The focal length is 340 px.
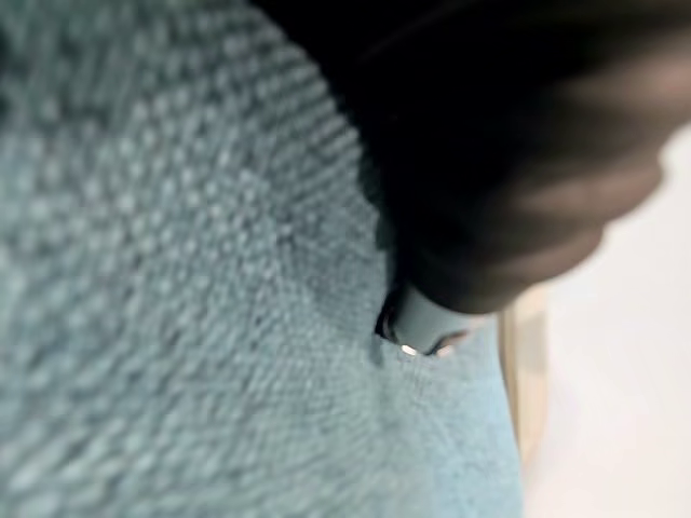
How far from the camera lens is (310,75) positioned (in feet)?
0.198

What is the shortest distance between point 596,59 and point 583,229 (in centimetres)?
2.7

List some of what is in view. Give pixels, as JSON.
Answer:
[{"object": "woven cushion cloth", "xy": [195, 325]}]

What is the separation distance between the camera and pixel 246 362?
0.067 metres

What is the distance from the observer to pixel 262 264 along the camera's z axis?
0.214ft

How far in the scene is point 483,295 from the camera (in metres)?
0.071

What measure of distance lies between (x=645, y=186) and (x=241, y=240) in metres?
0.066

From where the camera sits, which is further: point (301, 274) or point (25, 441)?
point (301, 274)

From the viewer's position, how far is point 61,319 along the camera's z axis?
44 mm

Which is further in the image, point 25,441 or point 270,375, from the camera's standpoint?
point 270,375

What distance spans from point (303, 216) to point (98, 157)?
0.035m

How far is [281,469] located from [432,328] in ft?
0.151

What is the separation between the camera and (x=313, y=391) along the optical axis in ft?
0.262

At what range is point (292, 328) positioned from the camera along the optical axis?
0.074m

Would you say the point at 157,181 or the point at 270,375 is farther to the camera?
the point at 270,375

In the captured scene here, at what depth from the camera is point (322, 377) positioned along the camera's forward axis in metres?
0.081

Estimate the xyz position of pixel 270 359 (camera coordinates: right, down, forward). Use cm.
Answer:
(-1.7, 1.7, 7.1)

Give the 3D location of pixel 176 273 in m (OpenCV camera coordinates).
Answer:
(-0.028, -0.001, 0.055)
